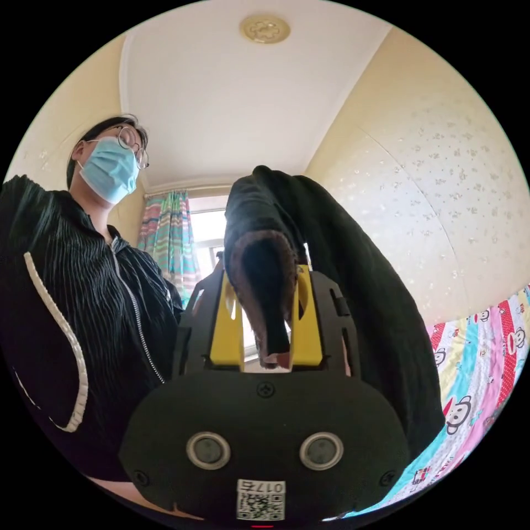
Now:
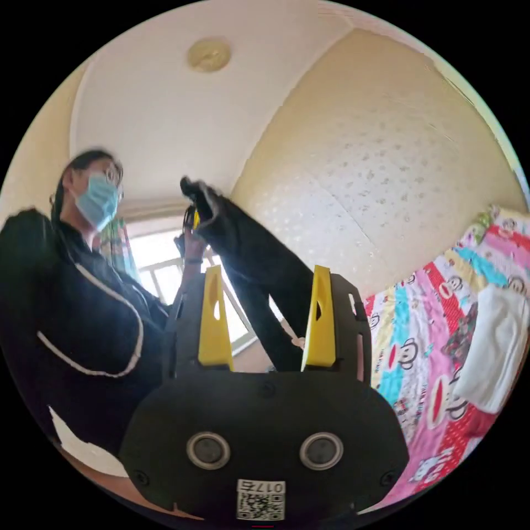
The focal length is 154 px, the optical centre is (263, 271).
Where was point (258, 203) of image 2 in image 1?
[333, 188]
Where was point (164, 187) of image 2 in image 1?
[230, 164]
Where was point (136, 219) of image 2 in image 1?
[202, 193]
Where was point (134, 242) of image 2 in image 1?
[197, 216]
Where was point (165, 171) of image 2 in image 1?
[232, 147]
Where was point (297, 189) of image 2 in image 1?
[379, 177]
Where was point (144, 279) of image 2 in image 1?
[201, 256]
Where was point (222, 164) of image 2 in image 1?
[295, 142]
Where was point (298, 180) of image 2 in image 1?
[381, 167]
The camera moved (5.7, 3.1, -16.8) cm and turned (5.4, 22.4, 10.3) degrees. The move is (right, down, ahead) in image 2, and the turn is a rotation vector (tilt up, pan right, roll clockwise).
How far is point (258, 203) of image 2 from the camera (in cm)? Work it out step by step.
Match in image 1: (333, 188)
Lens distortion: too large to triangulate
Estimated depth ≈ 229.1 cm
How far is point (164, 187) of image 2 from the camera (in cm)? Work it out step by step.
Match in image 1: (230, 164)
Lens distortion: too large to triangulate
Estimated depth ≈ 180.3 cm
